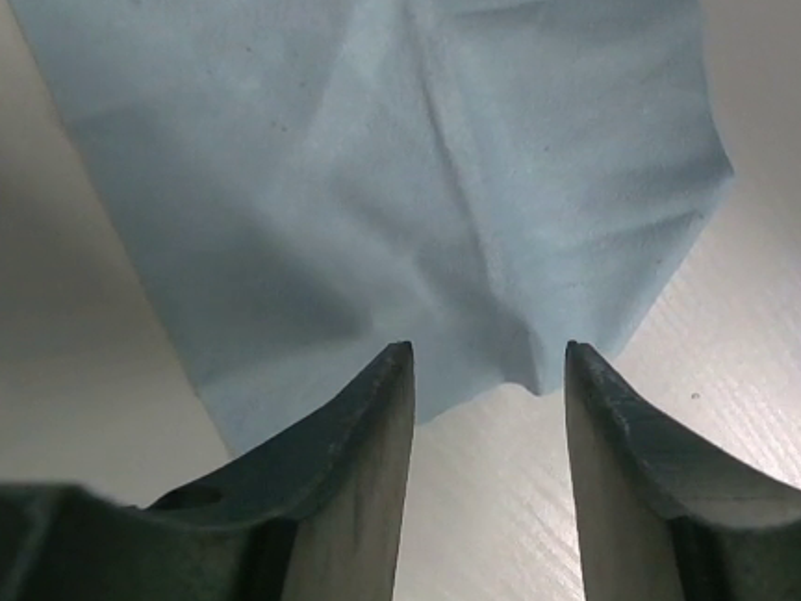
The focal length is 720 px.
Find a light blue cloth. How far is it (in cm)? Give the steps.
Location: (373, 76)
Edge pixels: (75, 139), (700, 29)
Span in pixels = √((700 - 75)² + (139 - 29)²) = 635 px
Real span ≈ 13.0 cm
Depth = focal length · real span / span in pixels = 720 · 13.0 / 635 = 14.7 cm
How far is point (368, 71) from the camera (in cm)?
14.2
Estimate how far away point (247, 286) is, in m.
0.144
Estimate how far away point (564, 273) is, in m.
0.167
